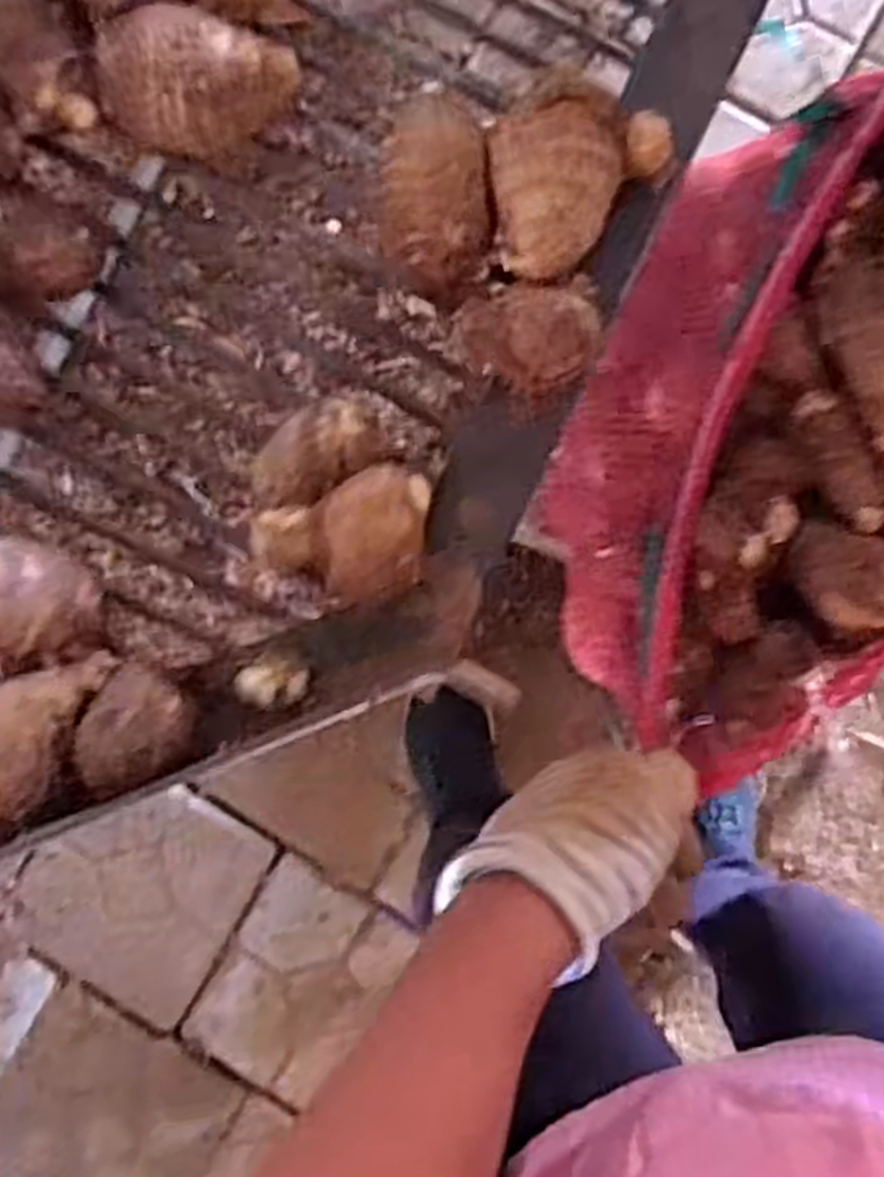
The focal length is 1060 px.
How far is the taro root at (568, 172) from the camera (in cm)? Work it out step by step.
Endpoints: (565, 86), (565, 277)
True size ≈ 7.0 cm
Apparent size = 277 - 86 = 191 px
Depth = focal length · true size / apparent size = 1060 · 7.0 / 191 = 38.8 cm
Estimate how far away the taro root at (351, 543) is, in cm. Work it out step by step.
Endpoints: (255, 560), (431, 488)
True size ≈ 7.0 cm
Apparent size = √((431 - 255)² + (560 - 488)²) = 190 px
Depth = focal length · true size / apparent size = 1060 · 7.0 / 190 = 39.1 cm
